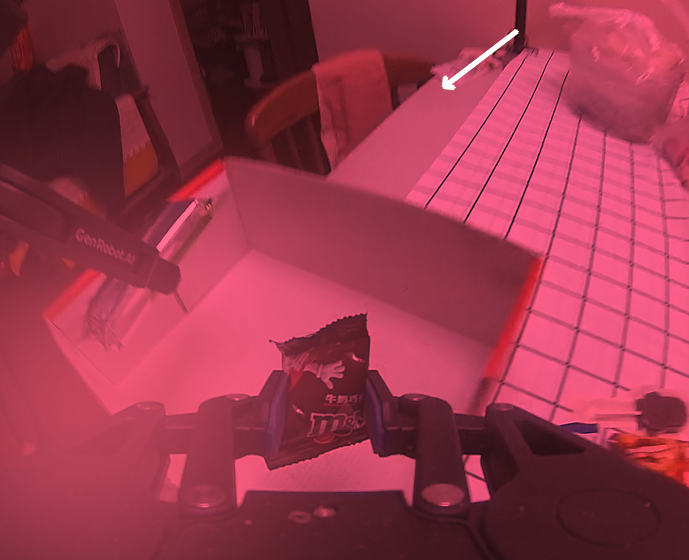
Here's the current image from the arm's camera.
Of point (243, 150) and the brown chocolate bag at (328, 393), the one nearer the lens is the brown chocolate bag at (328, 393).
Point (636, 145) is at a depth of forty-nine centimetres.
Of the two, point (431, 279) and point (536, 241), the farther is point (536, 241).
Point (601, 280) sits thirty-four centimetres from the camera.
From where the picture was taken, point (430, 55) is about ninety-six centimetres away.
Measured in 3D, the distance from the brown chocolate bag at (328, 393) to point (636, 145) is sixty-five centimetres.
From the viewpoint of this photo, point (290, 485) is twenty-five centimetres away.
